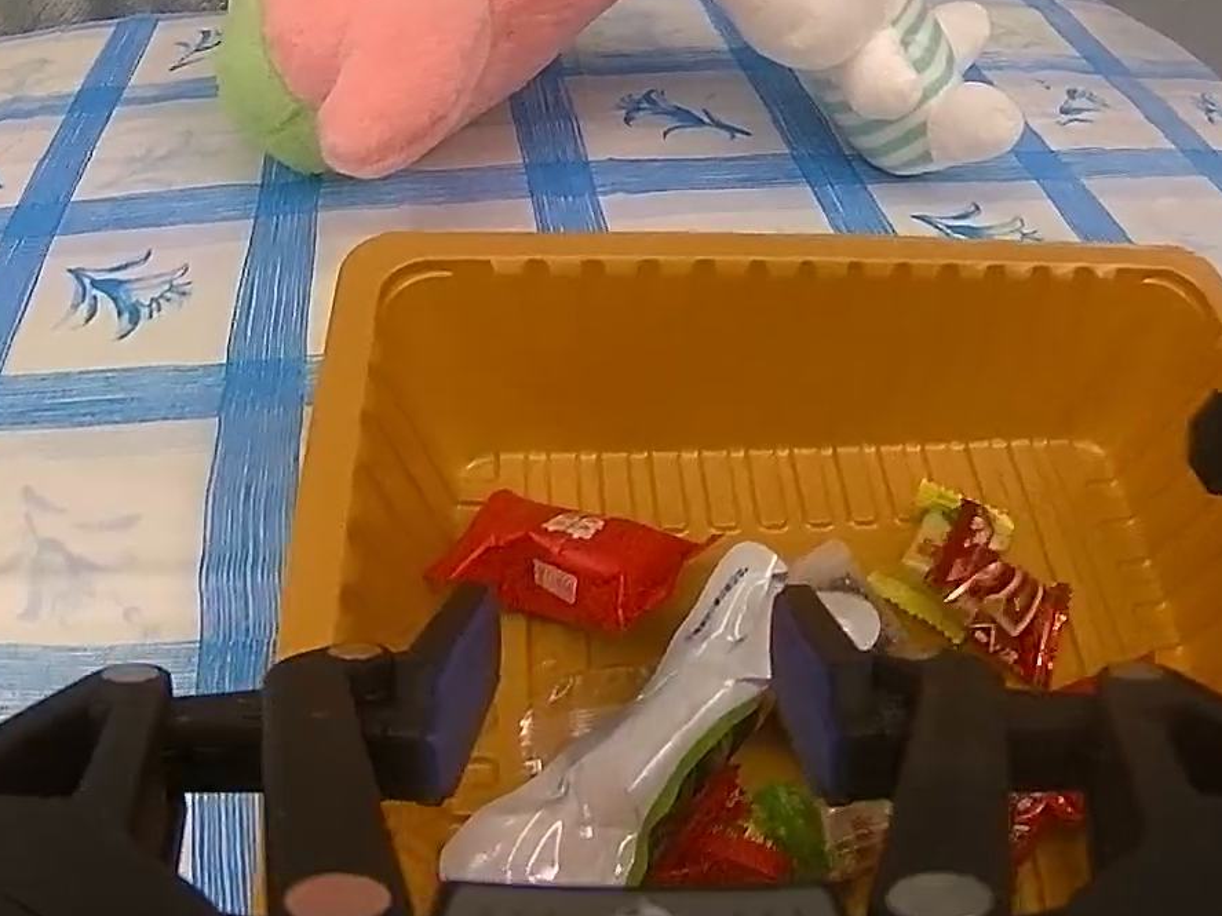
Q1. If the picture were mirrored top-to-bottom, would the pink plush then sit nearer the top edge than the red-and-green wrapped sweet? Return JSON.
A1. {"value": "no"}

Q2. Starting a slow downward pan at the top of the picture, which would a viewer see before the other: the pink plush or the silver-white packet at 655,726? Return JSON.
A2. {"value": "the pink plush"}

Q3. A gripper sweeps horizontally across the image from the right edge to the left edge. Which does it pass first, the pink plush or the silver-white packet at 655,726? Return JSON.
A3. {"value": "the silver-white packet"}

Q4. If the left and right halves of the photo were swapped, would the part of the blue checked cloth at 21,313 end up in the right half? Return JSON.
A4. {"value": "yes"}

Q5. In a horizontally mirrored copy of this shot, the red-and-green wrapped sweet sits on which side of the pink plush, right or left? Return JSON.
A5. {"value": "left"}

